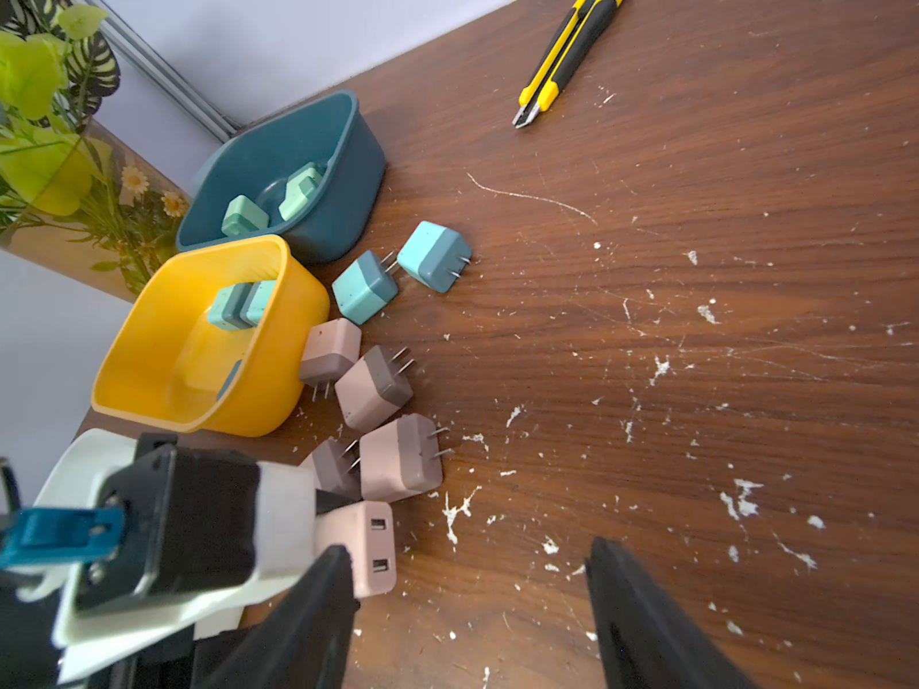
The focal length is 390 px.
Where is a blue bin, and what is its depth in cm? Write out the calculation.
Pixel: (324, 135)
Edges: (178, 247), (382, 153)
Size in pixels = sqrt((382 - 178)**2 + (247 - 153)**2) = 225 px
Physical size ~ 26.4 cm
Distance = focal length * physical size / size in pixels = 390 * 26.4 / 225 = 45.8 cm
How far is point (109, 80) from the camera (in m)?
0.423
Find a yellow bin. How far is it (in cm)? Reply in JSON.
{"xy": [170, 360], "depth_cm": 45.0}
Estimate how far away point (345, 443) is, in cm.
30.5
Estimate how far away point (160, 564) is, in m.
0.081
